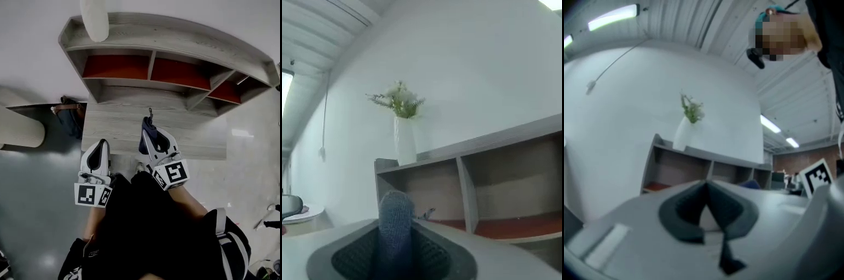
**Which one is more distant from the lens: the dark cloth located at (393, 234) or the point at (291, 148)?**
point at (291, 148)

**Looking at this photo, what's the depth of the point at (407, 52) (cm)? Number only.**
67.2

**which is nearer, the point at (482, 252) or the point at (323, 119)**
point at (482, 252)

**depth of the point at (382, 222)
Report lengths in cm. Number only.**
7.3

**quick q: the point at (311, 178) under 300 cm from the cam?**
yes

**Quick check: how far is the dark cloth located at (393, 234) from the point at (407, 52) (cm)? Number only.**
83.2

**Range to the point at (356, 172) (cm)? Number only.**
71.5

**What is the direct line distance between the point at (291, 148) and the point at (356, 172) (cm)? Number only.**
385.0

